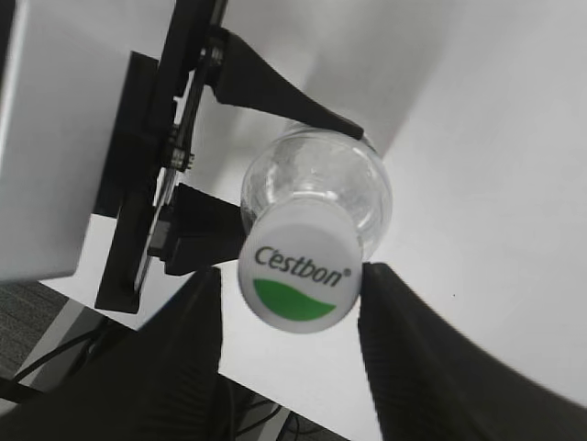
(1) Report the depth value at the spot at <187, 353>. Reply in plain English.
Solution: The depth is 8.8 centimetres.
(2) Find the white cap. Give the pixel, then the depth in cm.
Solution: <300, 278>, 11.7 centimetres
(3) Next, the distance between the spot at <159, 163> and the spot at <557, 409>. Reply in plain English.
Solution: The distance is about 15.0 centimetres.
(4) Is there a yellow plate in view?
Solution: no
